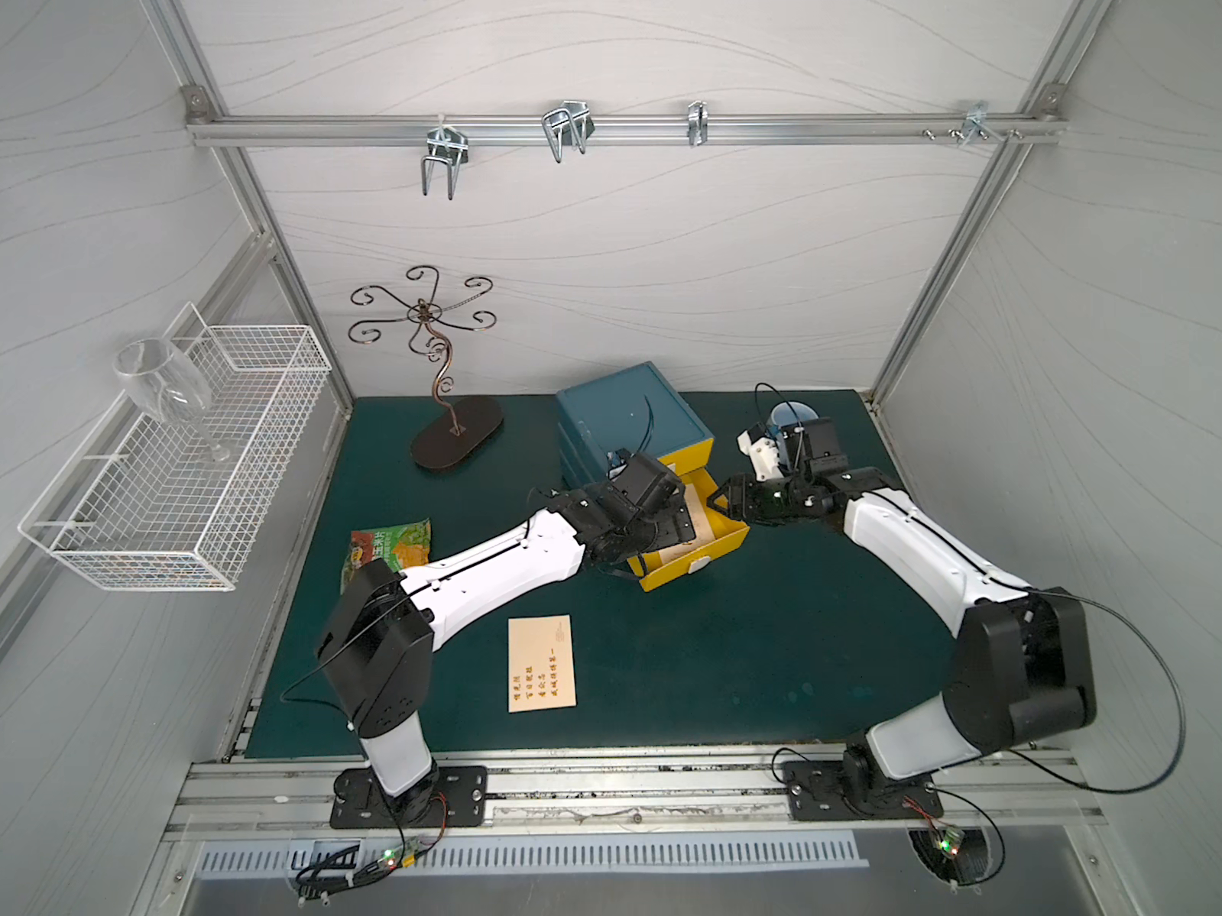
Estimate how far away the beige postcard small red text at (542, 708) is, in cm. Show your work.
Actual size ≈ 9.8 cm
Edge pixels: (509, 713), (575, 704)
Size in pixels = √((575 - 509)² + (713 - 704)²) = 67 px
Focal length ≈ 560 px
Depth = focal length × actual size / size in pixels = 560 × 9.8 / 67 = 81.9 cm
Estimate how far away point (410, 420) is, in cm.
118.1
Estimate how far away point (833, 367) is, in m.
1.223
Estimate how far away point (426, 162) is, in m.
0.709
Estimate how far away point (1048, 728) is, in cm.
45.4
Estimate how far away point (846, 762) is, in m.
0.689
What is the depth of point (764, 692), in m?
0.839
